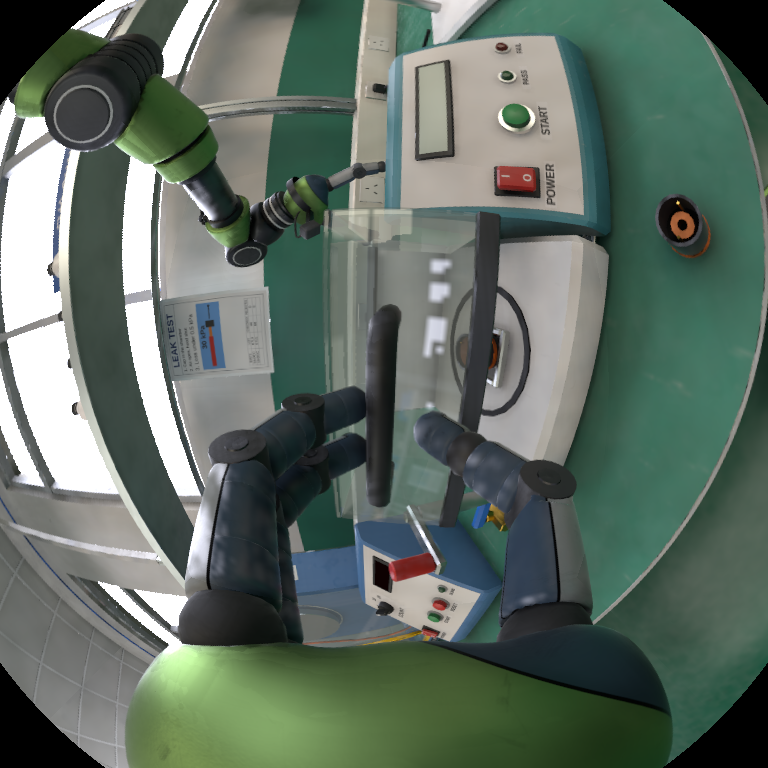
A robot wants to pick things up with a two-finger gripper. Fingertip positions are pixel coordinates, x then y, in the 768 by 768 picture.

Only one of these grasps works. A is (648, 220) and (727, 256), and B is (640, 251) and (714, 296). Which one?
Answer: A

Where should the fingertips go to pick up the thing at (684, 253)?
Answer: [[661, 254], [713, 207]]

